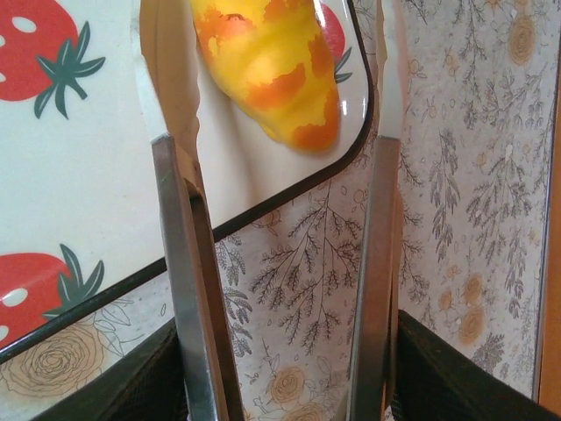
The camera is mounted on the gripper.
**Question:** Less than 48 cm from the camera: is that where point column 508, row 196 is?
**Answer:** Yes

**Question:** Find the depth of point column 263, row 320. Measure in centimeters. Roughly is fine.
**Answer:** 21 cm

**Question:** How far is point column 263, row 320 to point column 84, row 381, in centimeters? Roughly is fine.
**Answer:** 10 cm

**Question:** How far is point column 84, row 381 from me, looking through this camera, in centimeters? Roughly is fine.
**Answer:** 17 cm

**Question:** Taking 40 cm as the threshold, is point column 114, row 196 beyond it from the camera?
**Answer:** No

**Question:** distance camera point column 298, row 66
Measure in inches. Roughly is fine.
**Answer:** 6 in

